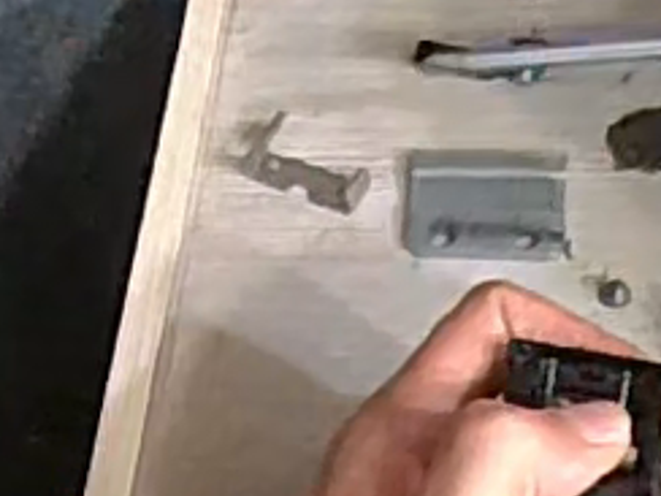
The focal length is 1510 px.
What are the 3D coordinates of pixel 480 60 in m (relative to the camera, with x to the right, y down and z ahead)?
(0.047, -0.058, 0.481)

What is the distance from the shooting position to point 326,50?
0.49m

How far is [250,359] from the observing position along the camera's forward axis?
42.7 centimetres

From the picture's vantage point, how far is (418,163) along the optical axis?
0.46 meters

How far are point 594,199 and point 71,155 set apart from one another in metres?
0.26

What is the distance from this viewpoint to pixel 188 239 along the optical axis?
0.45 meters

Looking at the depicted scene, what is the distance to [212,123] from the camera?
1.558 ft

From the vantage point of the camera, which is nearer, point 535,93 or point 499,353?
point 499,353

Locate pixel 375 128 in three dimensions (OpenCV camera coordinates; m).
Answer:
(0.014, -0.036, 0.468)

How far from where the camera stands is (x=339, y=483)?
0.31m

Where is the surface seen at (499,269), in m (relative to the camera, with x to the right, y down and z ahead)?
(0.048, 0.006, 0.433)

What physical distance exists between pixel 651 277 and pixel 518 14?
0.11 metres

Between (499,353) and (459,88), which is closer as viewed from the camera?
(499,353)

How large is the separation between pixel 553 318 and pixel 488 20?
0.18 metres

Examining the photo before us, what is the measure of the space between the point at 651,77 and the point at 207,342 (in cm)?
16.3

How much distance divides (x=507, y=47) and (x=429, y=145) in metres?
0.04

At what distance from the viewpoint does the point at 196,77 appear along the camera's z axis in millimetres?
483

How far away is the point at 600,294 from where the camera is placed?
0.43m

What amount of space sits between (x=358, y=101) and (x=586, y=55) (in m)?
0.07

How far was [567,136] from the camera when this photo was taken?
46.2 cm
